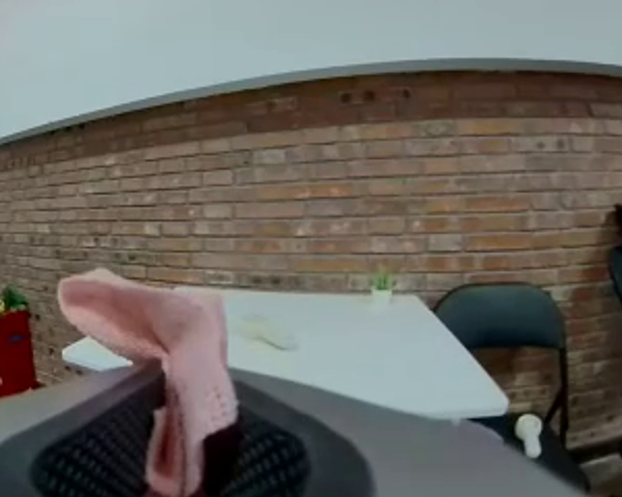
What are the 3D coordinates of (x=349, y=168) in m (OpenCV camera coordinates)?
(0.126, -0.245, 1.010)

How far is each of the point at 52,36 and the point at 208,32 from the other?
760 millimetres

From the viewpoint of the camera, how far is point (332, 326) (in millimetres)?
784

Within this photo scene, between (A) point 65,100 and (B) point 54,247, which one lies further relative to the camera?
(B) point 54,247

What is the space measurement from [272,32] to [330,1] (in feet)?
0.66

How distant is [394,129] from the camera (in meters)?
0.99

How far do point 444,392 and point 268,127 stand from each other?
2.841ft

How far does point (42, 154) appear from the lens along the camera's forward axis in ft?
3.38

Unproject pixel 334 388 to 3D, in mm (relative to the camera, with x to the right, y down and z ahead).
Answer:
(46, 219, 507)

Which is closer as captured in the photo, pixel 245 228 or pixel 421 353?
pixel 421 353

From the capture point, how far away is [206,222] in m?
1.05

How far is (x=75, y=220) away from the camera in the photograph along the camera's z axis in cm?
106.3

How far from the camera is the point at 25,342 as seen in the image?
1117 millimetres

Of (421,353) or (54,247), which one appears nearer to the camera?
(421,353)

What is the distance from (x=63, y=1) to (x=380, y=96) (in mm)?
1357

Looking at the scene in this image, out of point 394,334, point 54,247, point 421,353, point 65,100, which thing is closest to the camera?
point 421,353

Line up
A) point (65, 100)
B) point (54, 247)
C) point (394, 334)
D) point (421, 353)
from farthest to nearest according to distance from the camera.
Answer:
1. point (54, 247)
2. point (65, 100)
3. point (394, 334)
4. point (421, 353)

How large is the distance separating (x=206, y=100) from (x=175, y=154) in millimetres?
229

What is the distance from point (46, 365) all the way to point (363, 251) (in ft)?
5.14

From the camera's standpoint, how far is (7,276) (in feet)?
3.67

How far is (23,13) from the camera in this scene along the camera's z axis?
2.585 ft

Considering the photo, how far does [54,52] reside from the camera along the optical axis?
0.82m

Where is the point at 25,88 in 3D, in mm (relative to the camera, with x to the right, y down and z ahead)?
(-1169, -700, 845)
